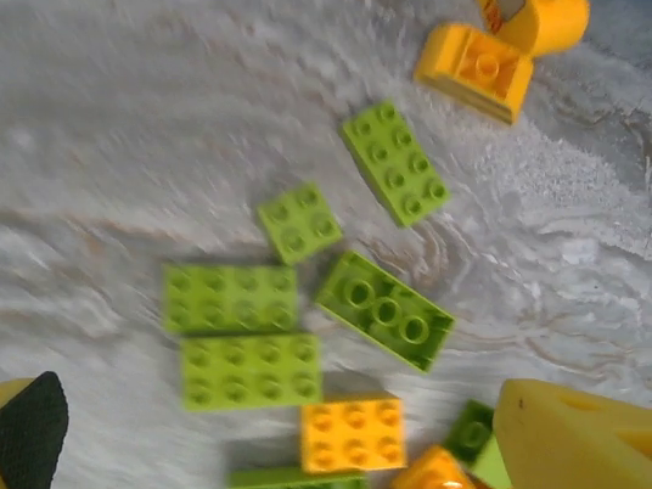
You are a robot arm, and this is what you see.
Q1. Length of the lime green brick near (399, 173)?
[A] 6.3 centimeters [B] 4.1 centimeters
A1. A

Q2. how wide would u say the lime green brick near (399, 173) is
[A] 1.4 centimeters [B] 3.4 centimeters [C] 2.2 centimeters
A2. B

Q3. How far away from the viewer does the lime green brick near (399, 173) sit?
[A] 45.6 centimeters [B] 24.8 centimeters [C] 84.0 centimeters [D] 13.4 centimeters
A3. B

